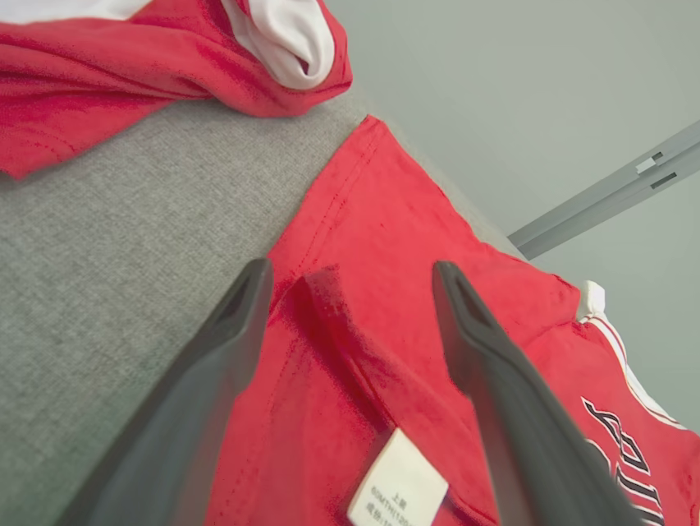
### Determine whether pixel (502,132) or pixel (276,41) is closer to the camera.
Pixel (276,41)

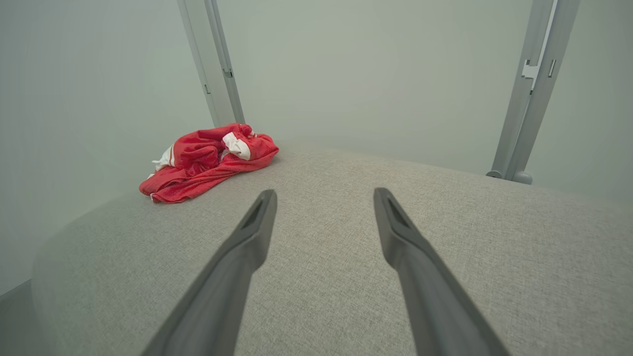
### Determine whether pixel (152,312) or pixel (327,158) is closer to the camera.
Pixel (152,312)

